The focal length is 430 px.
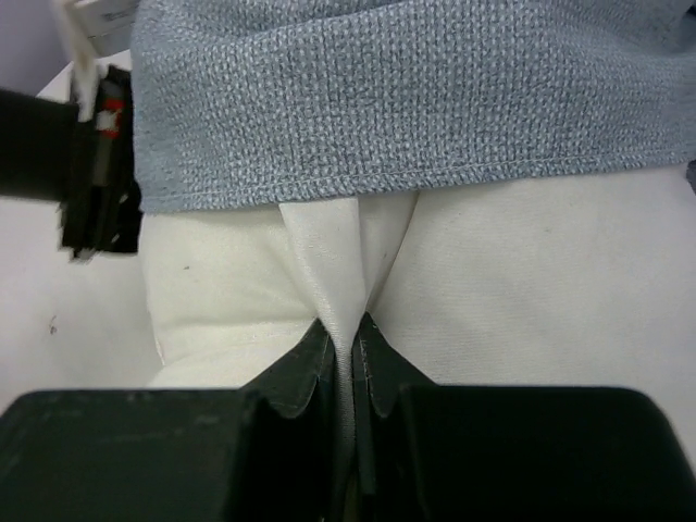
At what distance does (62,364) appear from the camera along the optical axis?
0.353m

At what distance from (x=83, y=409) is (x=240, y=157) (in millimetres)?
118

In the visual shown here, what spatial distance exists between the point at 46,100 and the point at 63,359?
0.234m

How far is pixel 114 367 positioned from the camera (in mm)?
342

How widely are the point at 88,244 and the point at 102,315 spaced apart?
0.514 ft

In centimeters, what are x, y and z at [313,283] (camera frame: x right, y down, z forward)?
(-0.7, 0.8, 12.6)

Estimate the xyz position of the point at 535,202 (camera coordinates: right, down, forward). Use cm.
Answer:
(7.3, -2.0, 15.7)

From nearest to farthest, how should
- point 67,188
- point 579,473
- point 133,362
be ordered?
point 579,473 → point 67,188 → point 133,362

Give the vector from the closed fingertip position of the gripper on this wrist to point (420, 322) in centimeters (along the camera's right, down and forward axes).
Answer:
(3.0, 0.3, 0.4)

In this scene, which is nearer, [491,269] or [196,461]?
[196,461]

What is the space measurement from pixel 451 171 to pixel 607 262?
70 millimetres

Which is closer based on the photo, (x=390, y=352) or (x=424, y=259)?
(x=390, y=352)

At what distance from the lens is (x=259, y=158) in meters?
0.140

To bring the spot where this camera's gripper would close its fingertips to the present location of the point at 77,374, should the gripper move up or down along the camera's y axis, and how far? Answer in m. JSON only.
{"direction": "down", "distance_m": 0.077}

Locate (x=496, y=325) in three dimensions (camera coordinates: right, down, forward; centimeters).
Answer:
(5.7, 2.5, 15.1)

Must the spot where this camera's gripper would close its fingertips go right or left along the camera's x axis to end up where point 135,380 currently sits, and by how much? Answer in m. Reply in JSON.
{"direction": "left", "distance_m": 0.161}

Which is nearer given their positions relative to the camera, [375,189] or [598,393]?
[598,393]

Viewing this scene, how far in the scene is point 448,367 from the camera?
149mm

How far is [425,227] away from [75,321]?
33.5 centimetres

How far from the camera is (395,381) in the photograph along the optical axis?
82 millimetres

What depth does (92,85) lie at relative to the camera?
20.0cm

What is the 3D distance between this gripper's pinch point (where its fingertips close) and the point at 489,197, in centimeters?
7.1

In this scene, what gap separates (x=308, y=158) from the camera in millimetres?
138

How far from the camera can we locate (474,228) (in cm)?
15.5

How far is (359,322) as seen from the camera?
0.124 m

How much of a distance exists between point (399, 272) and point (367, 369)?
0.238 ft

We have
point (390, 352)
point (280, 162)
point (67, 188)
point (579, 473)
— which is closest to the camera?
point (579, 473)
